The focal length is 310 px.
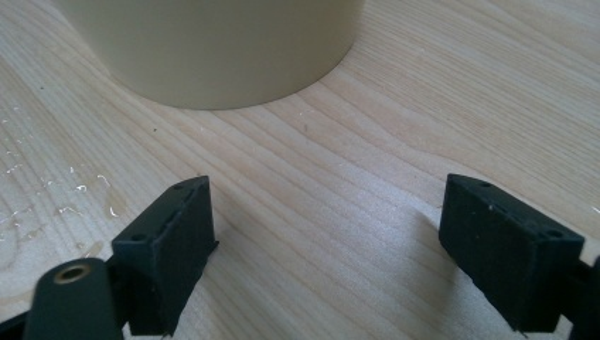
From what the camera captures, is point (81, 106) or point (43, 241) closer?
point (43, 241)

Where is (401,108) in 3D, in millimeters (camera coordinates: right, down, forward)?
(43, -26, 129)

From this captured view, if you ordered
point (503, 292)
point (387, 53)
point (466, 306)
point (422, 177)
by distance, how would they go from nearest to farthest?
1. point (503, 292)
2. point (466, 306)
3. point (422, 177)
4. point (387, 53)

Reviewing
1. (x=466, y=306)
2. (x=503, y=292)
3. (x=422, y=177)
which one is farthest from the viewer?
(x=422, y=177)

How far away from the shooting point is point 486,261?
7.3 centimetres

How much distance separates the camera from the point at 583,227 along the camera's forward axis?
0.10 metres

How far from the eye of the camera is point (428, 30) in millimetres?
153

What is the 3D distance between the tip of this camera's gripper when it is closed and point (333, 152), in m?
0.01

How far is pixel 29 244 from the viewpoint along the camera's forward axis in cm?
10.1

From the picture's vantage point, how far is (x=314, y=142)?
0.395ft

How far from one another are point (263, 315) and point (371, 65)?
0.368 feet

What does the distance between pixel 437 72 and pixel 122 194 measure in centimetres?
14.0

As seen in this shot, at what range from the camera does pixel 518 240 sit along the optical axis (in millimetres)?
63

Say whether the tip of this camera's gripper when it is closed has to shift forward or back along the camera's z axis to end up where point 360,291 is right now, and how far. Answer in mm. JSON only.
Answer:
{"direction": "back", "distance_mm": 19}

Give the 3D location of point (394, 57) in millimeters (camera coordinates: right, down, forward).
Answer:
(44, -52, 143)

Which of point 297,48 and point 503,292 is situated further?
point 297,48

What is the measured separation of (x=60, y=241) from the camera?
102mm

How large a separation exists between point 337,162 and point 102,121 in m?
0.10

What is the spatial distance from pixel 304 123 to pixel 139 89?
0.07 m

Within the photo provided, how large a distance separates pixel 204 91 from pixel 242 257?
0.210 feet

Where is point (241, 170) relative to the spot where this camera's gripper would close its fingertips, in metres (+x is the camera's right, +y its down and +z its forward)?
(-0.030, -0.006, 0.002)

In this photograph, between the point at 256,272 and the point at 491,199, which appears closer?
the point at 491,199

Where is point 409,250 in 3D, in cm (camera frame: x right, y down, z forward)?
(3.6, 2.6, 10.0)

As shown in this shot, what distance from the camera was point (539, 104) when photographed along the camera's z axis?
0.13 m

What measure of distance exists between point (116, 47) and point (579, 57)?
7.79 inches

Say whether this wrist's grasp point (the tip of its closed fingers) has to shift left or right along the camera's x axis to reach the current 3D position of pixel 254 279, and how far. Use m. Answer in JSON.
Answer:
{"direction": "left", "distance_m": 0.023}

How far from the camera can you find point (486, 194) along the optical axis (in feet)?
0.25
